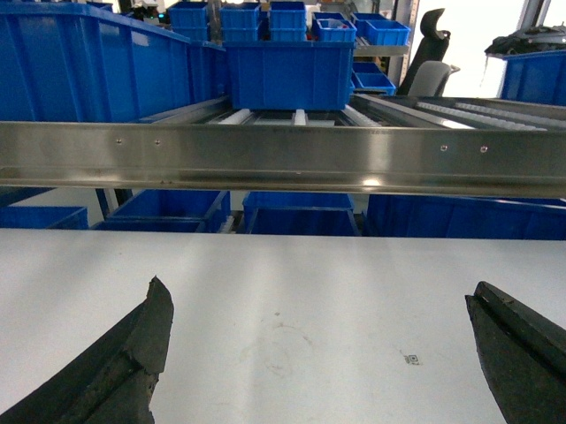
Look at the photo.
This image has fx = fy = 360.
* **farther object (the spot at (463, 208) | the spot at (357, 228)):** spot at (357, 228)
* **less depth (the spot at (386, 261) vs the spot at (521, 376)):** spot at (521, 376)
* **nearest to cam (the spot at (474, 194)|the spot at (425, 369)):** spot at (425, 369)
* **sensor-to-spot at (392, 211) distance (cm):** 90.2
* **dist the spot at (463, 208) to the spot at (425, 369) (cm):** 57.1
